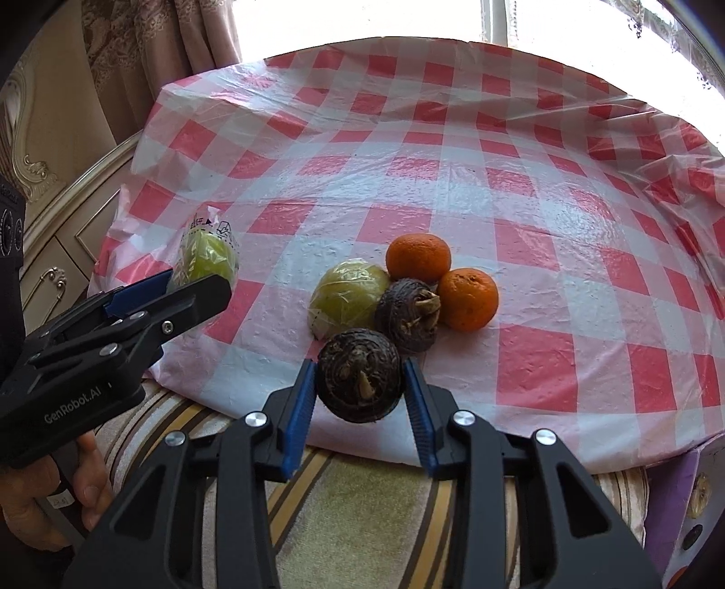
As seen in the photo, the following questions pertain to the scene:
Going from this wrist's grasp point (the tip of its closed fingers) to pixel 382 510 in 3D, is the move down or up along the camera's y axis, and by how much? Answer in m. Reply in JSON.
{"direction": "down", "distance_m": 0.059}

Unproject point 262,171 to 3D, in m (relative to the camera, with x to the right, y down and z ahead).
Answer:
(-0.137, -0.176, 0.342)

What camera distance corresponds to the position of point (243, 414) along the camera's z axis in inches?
5.57

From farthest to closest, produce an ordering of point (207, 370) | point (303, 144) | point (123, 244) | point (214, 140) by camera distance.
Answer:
point (303, 144) > point (214, 140) > point (123, 244) > point (207, 370)

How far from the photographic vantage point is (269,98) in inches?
15.03

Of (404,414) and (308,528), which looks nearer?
(308,528)

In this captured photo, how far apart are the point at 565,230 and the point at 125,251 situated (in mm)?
460

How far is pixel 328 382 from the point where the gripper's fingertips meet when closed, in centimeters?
2.6

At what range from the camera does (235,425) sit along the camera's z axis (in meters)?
0.072

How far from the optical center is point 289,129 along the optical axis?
1.249ft

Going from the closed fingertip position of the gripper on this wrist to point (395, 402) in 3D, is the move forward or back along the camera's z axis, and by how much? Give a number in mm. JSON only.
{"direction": "back", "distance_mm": 22}

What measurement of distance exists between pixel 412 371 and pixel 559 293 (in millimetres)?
144

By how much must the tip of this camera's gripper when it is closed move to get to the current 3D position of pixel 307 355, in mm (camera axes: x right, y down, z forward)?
(-34, -1, 37)

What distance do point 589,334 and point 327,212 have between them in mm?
245

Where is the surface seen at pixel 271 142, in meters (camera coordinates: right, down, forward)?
(-0.140, -0.242, 0.369)

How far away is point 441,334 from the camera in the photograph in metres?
0.164

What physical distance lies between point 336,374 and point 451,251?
14.3cm

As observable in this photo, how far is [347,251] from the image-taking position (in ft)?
0.713

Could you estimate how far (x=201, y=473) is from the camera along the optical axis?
2.38 inches

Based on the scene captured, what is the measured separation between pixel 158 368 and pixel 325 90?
531mm

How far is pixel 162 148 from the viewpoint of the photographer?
0.284 meters

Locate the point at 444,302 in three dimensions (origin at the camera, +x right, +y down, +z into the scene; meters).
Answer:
(0.046, 0.003, 0.151)

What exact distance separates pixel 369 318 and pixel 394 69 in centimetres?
53.3

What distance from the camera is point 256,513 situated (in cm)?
4.5

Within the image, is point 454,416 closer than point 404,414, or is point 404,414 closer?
point 454,416

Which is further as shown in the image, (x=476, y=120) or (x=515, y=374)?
(x=476, y=120)

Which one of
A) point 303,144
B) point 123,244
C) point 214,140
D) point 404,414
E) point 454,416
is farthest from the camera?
point 303,144
